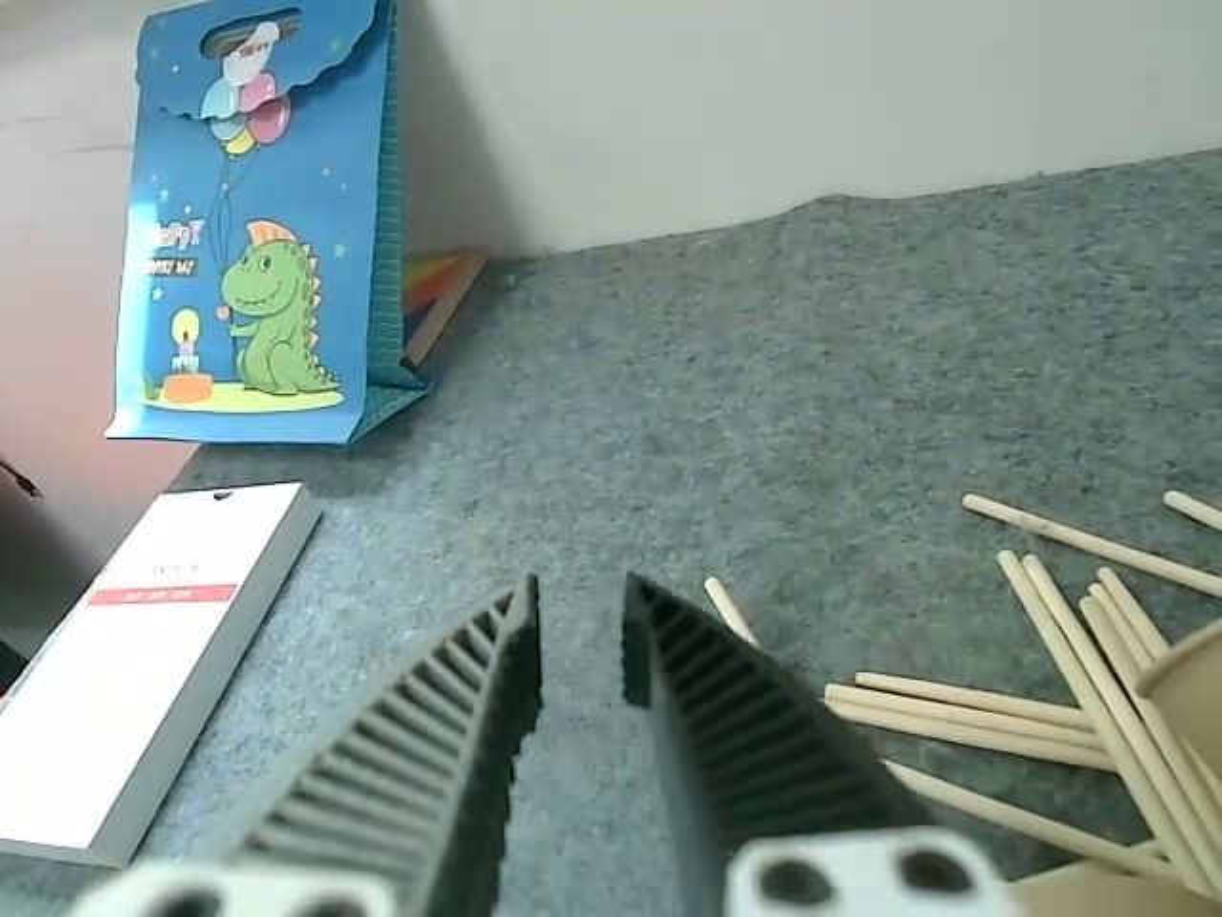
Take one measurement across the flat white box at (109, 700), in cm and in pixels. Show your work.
Physical size ≈ 18.7 cm
Endpoints: (24, 855), (227, 489)
Size in the image = √((227 - 24)² + (855 - 489)²) = 419 px
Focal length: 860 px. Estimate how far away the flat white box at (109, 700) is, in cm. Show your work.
Distance from the camera = focal length × physical size / size in the image = 860 × 18.7 / 419 = 38.4 cm
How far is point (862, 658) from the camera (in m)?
0.296
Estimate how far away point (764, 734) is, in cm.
9.6
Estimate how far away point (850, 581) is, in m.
0.319
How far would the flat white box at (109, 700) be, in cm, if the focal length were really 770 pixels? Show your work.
Distance from the camera = focal length × physical size / size in the image = 770 × 18.7 / 419 = 34.4 cm
